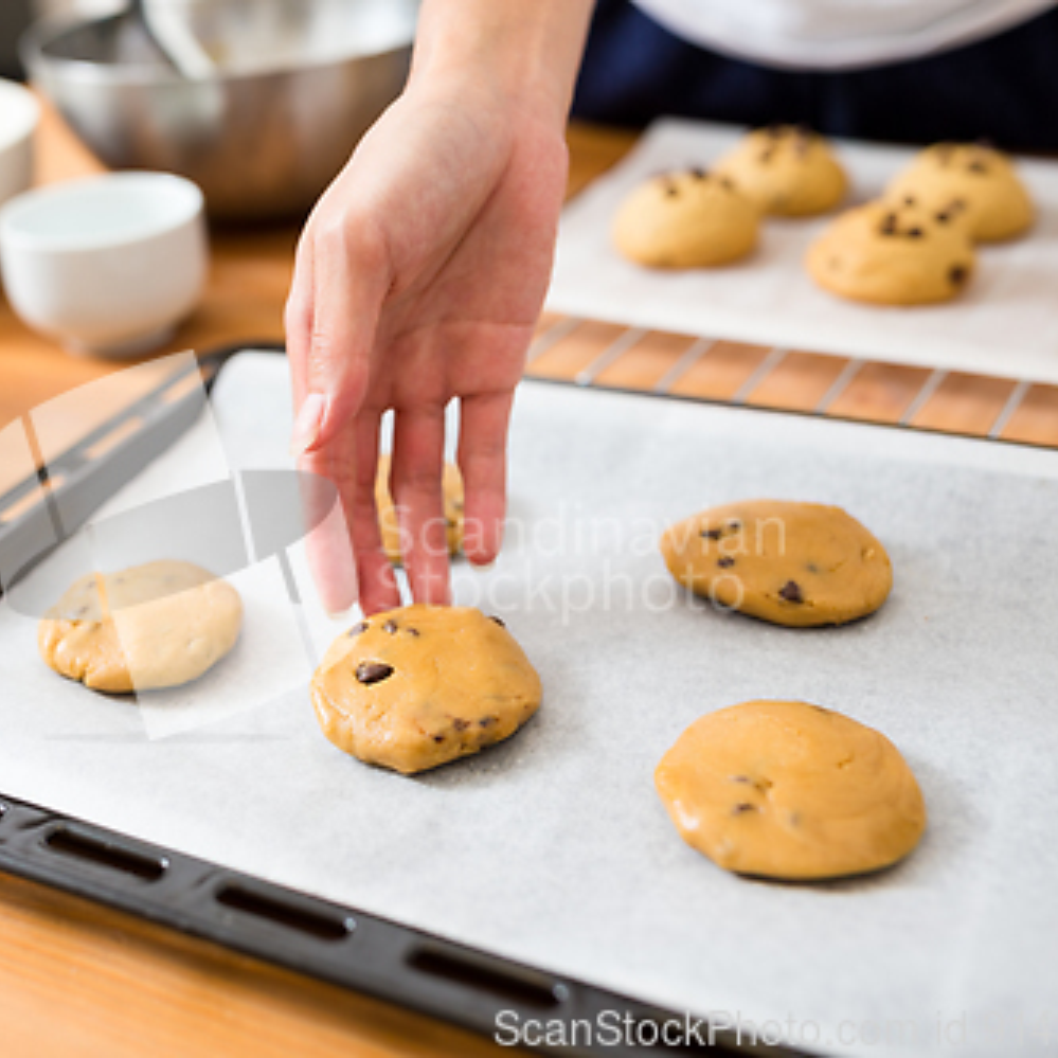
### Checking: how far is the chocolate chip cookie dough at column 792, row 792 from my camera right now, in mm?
I'd estimate 592 millimetres.

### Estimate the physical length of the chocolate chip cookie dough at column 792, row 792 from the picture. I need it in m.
I'd say 0.088 metres.

